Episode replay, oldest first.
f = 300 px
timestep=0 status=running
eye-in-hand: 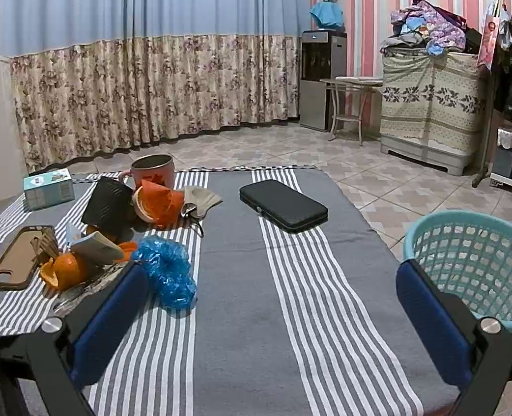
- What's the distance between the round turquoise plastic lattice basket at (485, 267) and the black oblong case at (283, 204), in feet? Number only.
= 1.2
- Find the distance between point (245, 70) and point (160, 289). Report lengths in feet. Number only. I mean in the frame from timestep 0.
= 9.1
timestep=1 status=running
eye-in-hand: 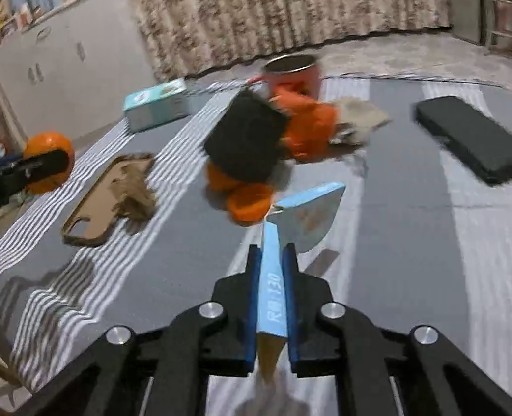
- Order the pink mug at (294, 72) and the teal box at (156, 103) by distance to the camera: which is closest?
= pink mug
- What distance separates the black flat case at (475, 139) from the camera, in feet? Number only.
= 0.8
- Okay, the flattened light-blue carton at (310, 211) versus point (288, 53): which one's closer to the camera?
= flattened light-blue carton at (310, 211)
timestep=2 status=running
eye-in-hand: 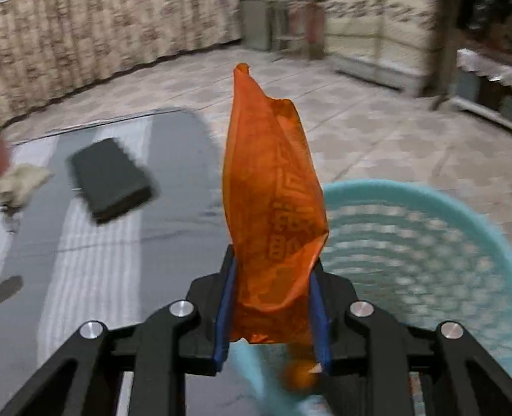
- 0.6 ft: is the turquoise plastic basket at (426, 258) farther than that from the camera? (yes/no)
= yes
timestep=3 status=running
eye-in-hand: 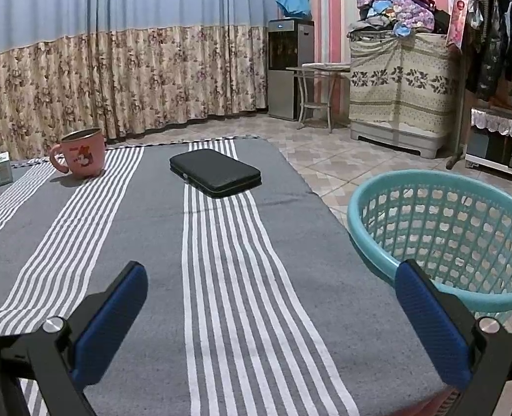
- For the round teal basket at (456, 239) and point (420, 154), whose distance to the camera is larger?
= point (420, 154)
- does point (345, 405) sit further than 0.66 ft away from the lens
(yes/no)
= no
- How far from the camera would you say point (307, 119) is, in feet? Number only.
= 9.1
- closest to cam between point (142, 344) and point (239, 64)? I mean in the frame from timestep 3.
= point (142, 344)
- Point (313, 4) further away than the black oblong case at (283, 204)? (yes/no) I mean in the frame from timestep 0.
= yes
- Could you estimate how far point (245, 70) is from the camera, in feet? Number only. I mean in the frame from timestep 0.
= 8.8
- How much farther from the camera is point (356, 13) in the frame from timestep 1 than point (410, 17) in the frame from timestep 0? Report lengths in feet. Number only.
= 1.2
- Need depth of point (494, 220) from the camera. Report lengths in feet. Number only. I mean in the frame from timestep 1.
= 0.6
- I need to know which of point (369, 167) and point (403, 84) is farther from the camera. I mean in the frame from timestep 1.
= point (403, 84)
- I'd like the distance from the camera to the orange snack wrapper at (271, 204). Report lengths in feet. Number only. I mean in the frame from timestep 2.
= 0.3
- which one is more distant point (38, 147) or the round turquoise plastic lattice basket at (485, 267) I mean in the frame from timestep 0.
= point (38, 147)
